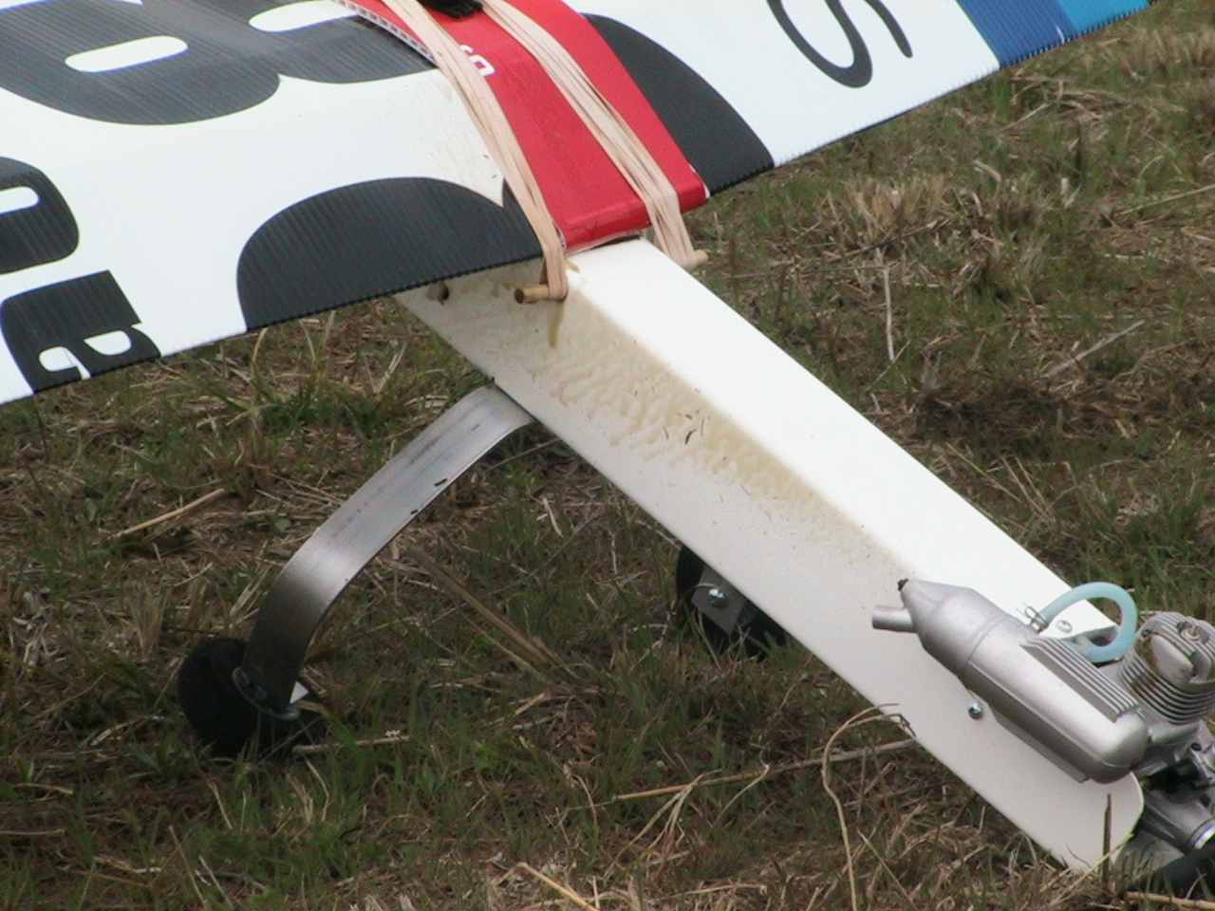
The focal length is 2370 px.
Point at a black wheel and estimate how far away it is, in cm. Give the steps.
Position in the image: (233, 706)
Opposite edges: (181, 664), (289, 749)
Size in the image = sqrt((289 - 181)**2 + (749 - 664)**2) = 137 px
True size ~ 6.0 cm
Depth = focal length * true size / size in the image = 2370 * 6.0 / 137 = 103.8 cm
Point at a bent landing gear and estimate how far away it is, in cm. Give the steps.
Position in the image: (320, 576)
Opposite edges: (199, 736), (495, 386)
Size in the image = sqrt((495 - 199)**2 + (736 - 386)**2) = 458 px
True size ~ 18.9 cm
Depth = focal length * true size / size in the image = 2370 * 18.9 / 458 = 97.8 cm
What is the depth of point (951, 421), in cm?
133.5
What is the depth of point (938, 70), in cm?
107.7
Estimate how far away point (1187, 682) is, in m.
0.80
